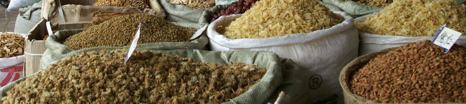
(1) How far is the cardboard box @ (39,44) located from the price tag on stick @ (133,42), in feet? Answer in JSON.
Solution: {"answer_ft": 2.6}
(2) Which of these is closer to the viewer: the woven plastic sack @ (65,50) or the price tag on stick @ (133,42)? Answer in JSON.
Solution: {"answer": "price tag on stick"}
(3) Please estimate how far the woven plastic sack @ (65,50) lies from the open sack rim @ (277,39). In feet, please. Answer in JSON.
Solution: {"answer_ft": 2.6}
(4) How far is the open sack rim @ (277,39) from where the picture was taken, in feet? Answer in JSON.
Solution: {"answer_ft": 6.6}
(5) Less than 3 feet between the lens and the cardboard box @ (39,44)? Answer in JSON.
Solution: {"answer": false}
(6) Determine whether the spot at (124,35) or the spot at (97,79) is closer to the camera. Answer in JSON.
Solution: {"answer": "spot at (97,79)"}
